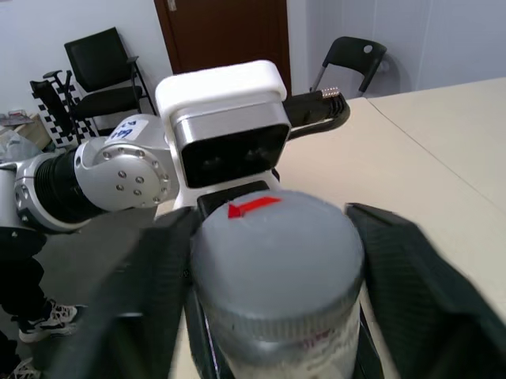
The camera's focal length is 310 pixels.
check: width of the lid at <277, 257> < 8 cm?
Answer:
yes
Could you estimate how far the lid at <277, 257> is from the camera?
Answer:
7.7 cm.
